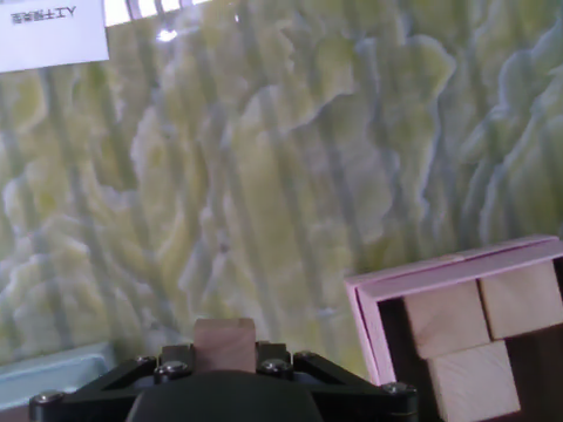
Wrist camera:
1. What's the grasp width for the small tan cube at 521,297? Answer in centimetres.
Somewhere near 4.9 centimetres.
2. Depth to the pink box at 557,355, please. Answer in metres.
Roughly 0.378 metres from the viewpoint.
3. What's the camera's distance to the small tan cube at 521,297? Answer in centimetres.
It's roughly 35.6 centimetres from the lens.
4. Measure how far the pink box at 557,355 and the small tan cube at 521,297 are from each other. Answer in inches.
Just about 2.5 inches.
